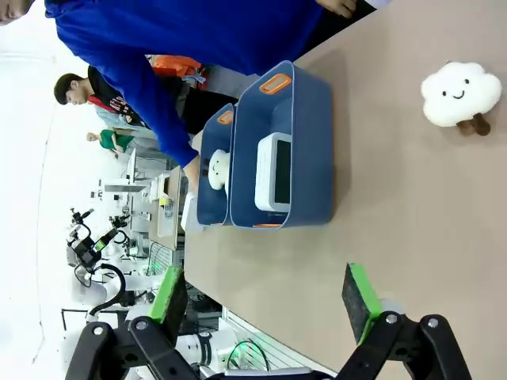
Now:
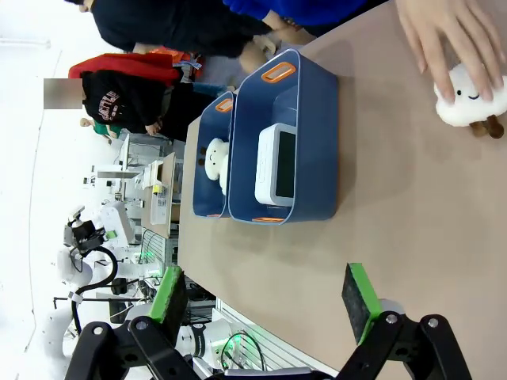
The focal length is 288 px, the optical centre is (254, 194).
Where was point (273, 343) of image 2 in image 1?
[279, 350]
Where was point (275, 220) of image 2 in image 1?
[273, 226]
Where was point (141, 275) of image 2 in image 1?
[149, 286]
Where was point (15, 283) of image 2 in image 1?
[23, 295]
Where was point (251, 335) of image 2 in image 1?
[257, 343]
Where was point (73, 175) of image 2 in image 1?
[80, 188]
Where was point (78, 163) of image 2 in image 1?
[85, 177]
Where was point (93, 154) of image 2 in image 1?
[100, 168]
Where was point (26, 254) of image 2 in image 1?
[34, 266]
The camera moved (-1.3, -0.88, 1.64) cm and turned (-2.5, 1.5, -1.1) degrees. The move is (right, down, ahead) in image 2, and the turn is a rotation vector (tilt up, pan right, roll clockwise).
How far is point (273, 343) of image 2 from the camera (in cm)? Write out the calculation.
In image 1: (279, 350)
Lens distortion: too large to triangulate
Depth by eye ≈ 79.1 cm
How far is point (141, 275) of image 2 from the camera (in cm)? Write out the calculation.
In image 1: (149, 286)
Lens distortion: too large to triangulate
Depth by eye ≈ 194.2 cm
